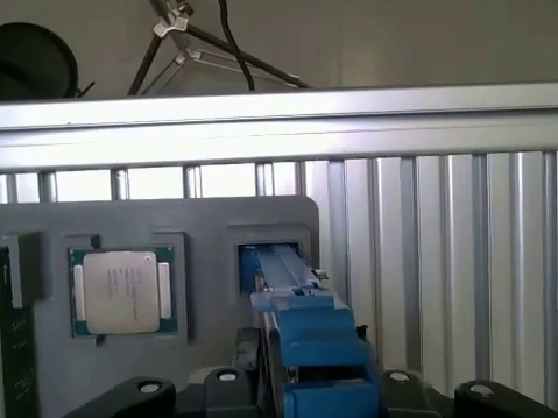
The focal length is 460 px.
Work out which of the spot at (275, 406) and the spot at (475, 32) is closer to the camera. The spot at (275, 406).
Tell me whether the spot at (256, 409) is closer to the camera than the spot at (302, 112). Yep.
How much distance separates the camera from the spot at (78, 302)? Approximately 23.0cm.
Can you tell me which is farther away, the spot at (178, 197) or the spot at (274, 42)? The spot at (274, 42).
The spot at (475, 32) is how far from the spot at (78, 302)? Approximately 111.1cm.
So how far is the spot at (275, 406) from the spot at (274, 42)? Approximately 102.0cm.
